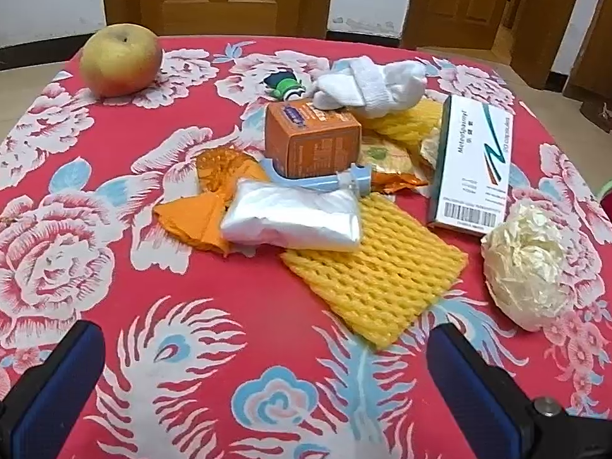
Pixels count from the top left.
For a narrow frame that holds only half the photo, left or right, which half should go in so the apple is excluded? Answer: right
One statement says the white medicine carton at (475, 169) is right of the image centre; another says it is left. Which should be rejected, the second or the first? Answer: the second
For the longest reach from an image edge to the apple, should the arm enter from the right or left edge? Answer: right
